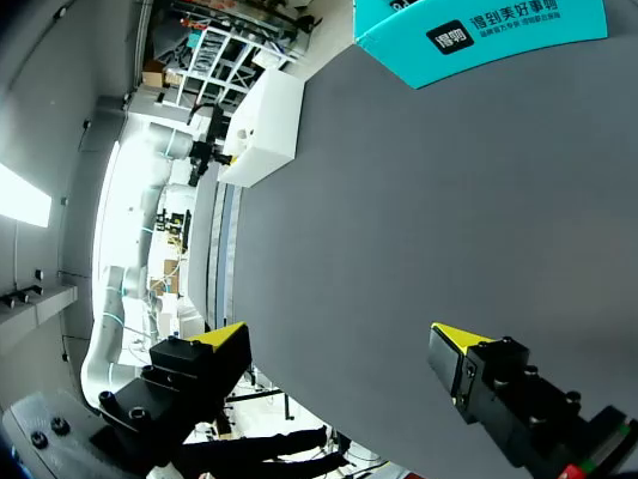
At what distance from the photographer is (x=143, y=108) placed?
3646mm

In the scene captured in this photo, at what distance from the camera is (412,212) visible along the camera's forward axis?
1.217ft

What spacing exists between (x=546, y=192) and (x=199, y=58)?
4.23 meters

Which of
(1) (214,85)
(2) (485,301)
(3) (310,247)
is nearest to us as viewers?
(2) (485,301)

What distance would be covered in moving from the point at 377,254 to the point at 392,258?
3.2cm

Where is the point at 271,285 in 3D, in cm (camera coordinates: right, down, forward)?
(-14.6, 13.9, 74.3)

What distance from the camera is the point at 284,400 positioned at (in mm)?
2150

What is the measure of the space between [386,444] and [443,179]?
475mm

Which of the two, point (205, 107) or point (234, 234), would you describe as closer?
point (234, 234)

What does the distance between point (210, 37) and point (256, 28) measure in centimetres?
66.8

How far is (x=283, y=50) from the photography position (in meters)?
2.71

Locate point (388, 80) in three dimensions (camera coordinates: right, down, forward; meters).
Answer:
(0.138, -0.332, 0.434)

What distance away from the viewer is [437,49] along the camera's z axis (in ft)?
0.87

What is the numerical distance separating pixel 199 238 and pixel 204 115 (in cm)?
232.8

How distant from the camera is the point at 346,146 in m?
0.52

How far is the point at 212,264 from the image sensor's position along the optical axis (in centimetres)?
145.0

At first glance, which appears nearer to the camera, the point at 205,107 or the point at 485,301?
the point at 485,301

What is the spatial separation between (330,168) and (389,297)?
0.32 metres

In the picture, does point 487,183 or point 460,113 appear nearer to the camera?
point 487,183

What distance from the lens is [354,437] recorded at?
0.40 meters

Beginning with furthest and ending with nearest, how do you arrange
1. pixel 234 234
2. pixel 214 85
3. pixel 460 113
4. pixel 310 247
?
pixel 214 85 → pixel 234 234 → pixel 310 247 → pixel 460 113

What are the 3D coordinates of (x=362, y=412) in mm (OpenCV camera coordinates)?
(76, 336, 398)

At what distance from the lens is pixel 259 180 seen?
0.90 m
